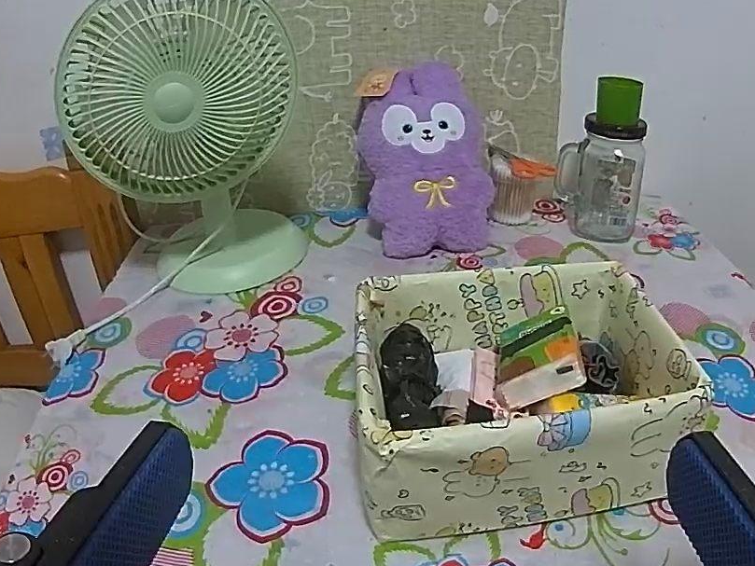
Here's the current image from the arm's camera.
Operator: After a 90-degree clockwise rotation of the image, is the purple plush toy positioned above or below the green cap at pixel (x=618, y=97)?
Robot: Above
Operator: If the purple plush toy is struck on the side facing toward the green cap at pixel (x=618, y=97), which way does it get knocked from the camera's view, right or left?
Robot: Left
Operator: If this photo were rotated 90 degrees clockwise, would the fabric box at pixel (x=530, y=467) end up nearer the bottom or top?
Robot: Bottom
